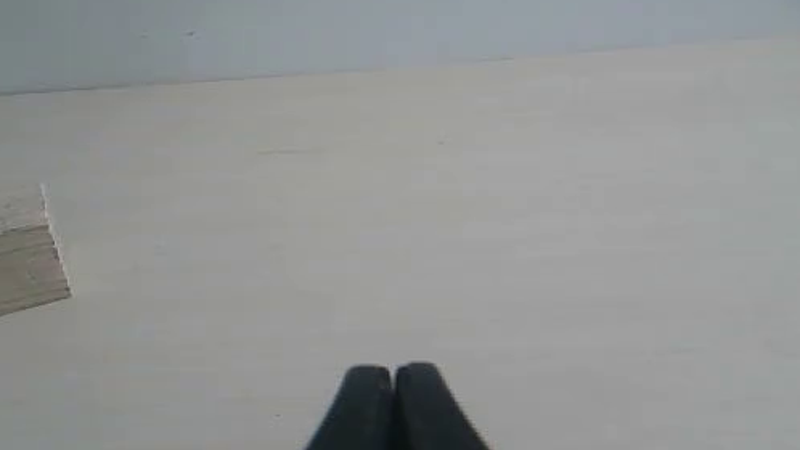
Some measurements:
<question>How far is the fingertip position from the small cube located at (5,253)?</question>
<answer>Around 35.1 cm, I'd say.</answer>
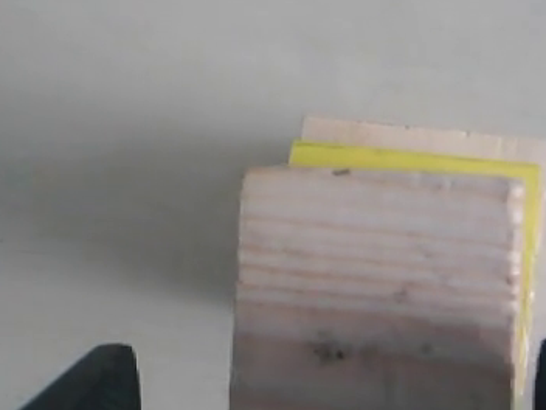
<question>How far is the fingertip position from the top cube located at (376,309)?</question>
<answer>Around 1.9 cm, I'd say.</answer>
